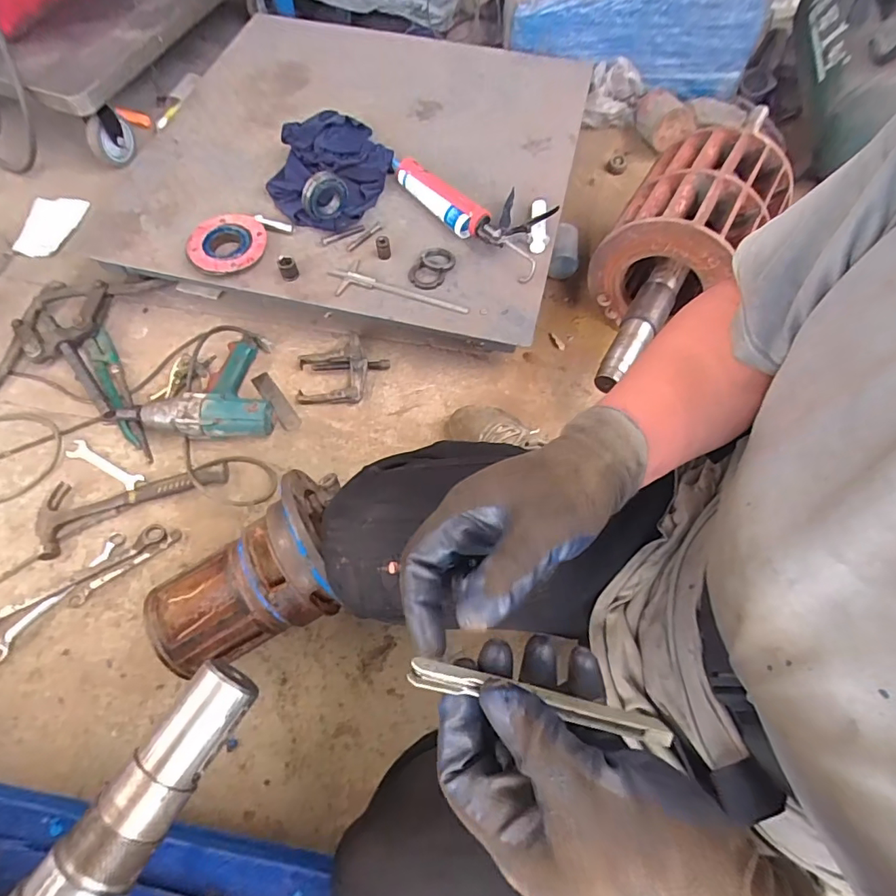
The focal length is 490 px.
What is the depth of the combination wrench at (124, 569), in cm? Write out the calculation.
Edges: (69, 602), (179, 531)
True size across the view ≈ 22.5 cm
Size in pixels = √((179 - 69)² + (602 - 531)²) = 131 px
Distance from the camera = focal length × true size / size in pixels = 490 × 22.5 / 131 = 84.2 cm
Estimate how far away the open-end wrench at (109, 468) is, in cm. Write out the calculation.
Edges: (73, 445), (143, 484)
True size across the view ≈ 15.1 cm
Size in pixels = √((143 - 73)² + (484 - 445)²) = 80 px
Distance from the camera = focal length × true size / size in pixels = 490 × 15.1 / 80 = 92.5 cm
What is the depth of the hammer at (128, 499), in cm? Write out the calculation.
Edges: (40, 541), (224, 460)
True size across the view ≈ 36.4 cm
Size in pixels = √((224 - 40)² + (541 - 460)²) = 201 px
Distance from the camera = focal length × true size / size in pixels = 490 × 36.4 / 201 = 88.7 cm
